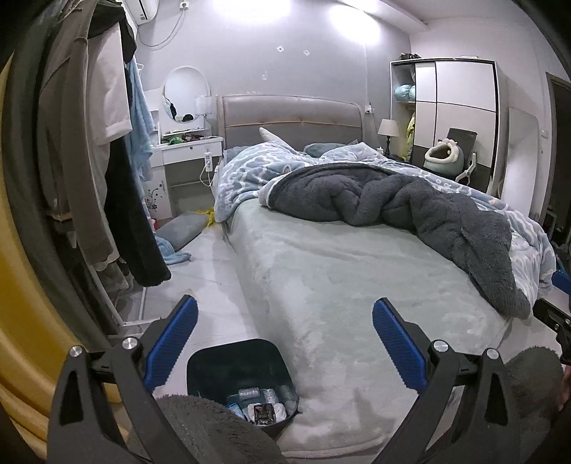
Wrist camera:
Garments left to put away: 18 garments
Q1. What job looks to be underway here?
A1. Unclear, perhaps tidying a bedroom

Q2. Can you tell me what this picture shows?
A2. A bedroom seen past blue-tipped gripper fingers, with a large bed, rumpled blankets, hanging clothes on the left, a small dressing table with a round mirror, and a tall cabinet at the back.

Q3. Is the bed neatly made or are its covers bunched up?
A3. covers bunched up

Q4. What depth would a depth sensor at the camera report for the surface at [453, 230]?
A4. 0.465 metres

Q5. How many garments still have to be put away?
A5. There are 18 garments left to put away.

